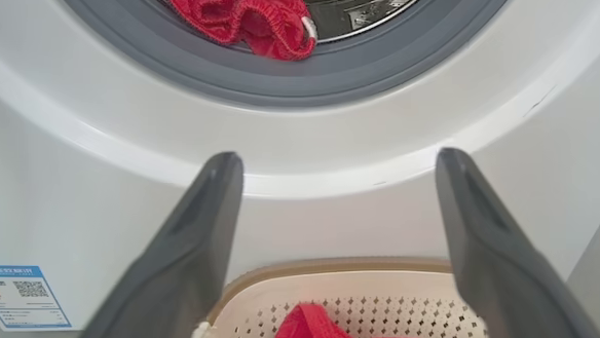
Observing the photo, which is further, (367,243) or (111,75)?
(367,243)

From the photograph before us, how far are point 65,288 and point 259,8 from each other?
1.113ft

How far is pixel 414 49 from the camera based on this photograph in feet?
1.139

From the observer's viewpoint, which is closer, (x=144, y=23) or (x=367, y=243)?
(x=144, y=23)

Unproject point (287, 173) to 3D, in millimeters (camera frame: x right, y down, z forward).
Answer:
(-10, 3, 430)

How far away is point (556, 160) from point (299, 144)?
0.702ft

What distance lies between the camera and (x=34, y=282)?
0.515m

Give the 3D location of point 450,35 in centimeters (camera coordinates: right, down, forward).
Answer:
(10.7, -9.3, 33.6)

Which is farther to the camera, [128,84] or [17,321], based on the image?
[17,321]

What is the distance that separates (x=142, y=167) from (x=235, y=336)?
0.621 ft

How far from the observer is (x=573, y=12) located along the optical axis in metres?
0.321

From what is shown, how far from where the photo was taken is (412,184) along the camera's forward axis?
42.0 centimetres

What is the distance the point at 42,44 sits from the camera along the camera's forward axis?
13.37 inches

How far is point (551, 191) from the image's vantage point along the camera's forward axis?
43.1 centimetres

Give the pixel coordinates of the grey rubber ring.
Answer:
(263, 82)

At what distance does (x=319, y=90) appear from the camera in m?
0.376

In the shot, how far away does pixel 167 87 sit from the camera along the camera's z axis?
0.369m

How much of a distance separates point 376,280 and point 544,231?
0.165 metres
